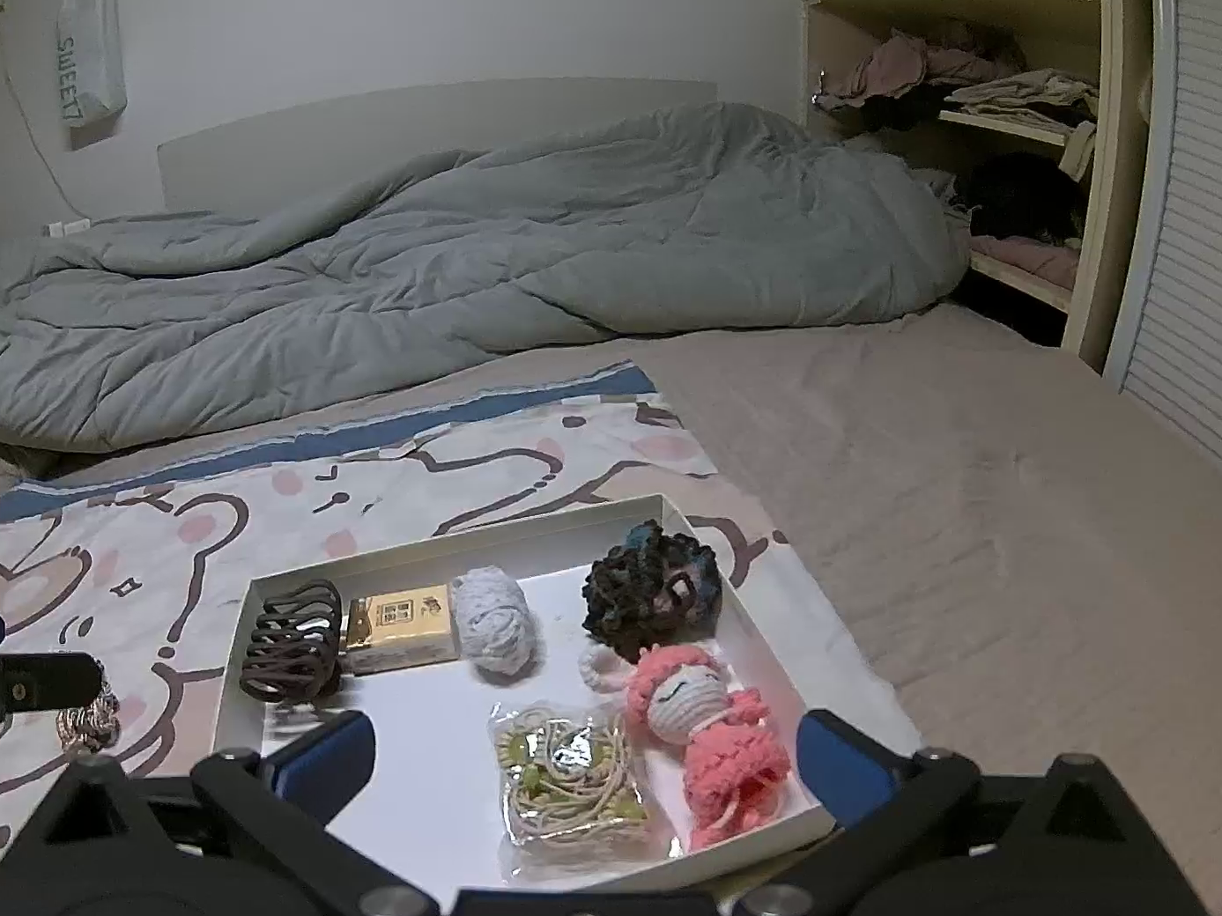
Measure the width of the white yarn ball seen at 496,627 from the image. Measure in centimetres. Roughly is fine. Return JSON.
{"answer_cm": 5}

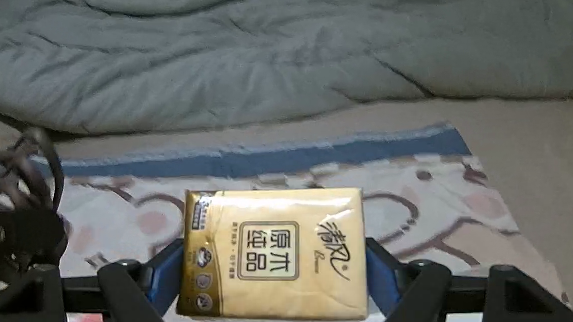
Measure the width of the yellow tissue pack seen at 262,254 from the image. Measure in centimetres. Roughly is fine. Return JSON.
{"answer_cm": 6}

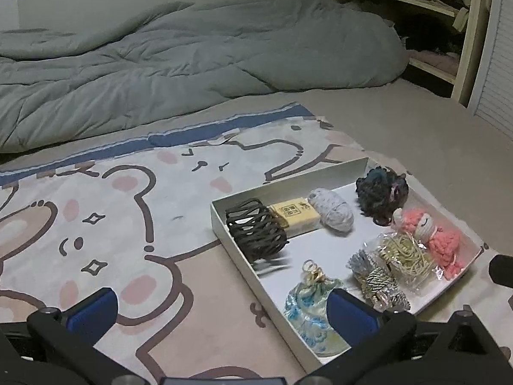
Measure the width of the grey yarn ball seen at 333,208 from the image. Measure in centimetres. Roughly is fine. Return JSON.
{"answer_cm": 5}

